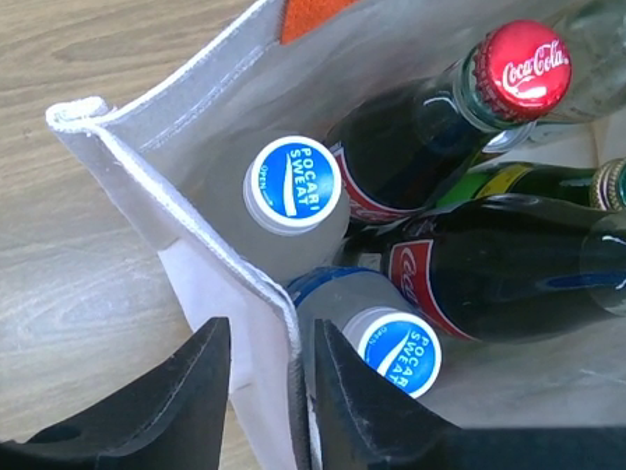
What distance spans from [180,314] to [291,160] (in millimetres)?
220

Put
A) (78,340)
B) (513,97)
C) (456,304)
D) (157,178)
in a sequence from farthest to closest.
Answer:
1. (78,340)
2. (456,304)
3. (513,97)
4. (157,178)

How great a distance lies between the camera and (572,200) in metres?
0.25

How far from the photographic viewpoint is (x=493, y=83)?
15.2cm

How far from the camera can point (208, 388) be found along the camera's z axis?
4.09 inches

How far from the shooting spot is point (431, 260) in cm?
22.4

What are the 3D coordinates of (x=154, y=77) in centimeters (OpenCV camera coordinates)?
(-10.8, -10.7, 37.4)

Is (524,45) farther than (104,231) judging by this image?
No

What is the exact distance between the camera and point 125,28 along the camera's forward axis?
0.37 meters

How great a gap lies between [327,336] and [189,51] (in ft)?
1.02

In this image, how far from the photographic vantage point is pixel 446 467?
3.2 cm

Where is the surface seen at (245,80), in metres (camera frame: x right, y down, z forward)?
(-0.019, -0.044, 0.156)

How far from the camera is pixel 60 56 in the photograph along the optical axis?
363 millimetres

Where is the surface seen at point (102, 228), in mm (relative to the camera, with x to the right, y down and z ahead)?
(-140, -4, 359)

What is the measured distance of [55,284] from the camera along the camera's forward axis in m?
0.35

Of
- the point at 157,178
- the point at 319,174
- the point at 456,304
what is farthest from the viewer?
the point at 456,304

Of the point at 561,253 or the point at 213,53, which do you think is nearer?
the point at 213,53

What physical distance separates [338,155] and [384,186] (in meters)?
0.03

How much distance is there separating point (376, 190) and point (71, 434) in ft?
0.60

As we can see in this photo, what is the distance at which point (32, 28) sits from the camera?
0.36 m

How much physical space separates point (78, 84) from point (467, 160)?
27.5 centimetres

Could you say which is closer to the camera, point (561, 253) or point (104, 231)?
point (561, 253)

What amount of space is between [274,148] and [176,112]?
0.04 m
